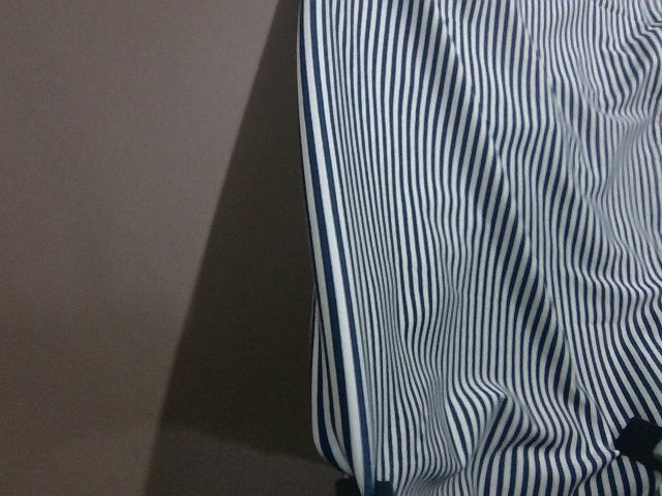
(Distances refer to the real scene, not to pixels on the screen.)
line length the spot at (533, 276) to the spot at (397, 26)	17.0 cm.
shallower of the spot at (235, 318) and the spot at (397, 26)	The spot at (235, 318).
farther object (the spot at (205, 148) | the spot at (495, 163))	The spot at (495, 163).
